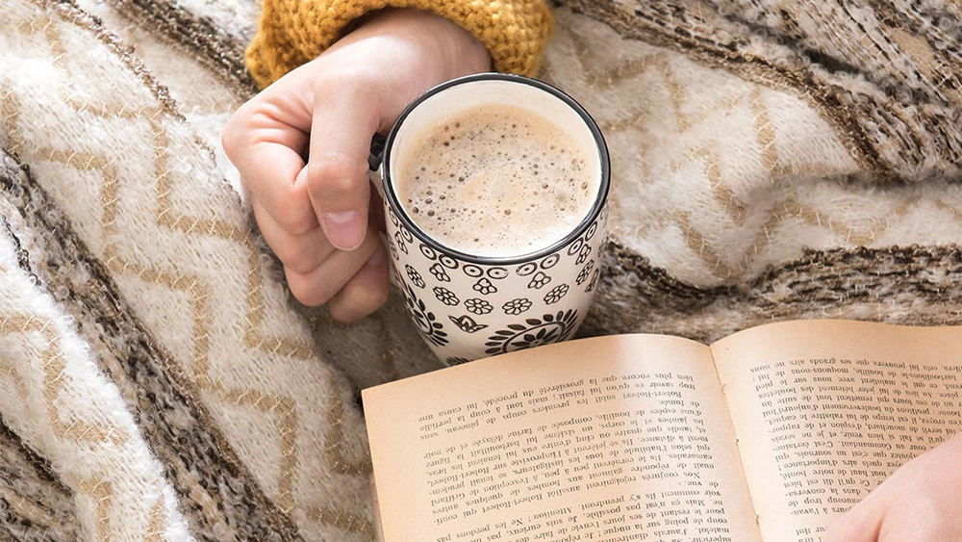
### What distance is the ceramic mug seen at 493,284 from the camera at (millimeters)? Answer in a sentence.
Its depth is about 505 mm.

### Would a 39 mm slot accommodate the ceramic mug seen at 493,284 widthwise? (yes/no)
No

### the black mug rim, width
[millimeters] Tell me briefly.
The black mug rim: about 84 mm.

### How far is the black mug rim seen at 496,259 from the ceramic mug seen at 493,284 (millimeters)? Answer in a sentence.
I'd say 14 mm.

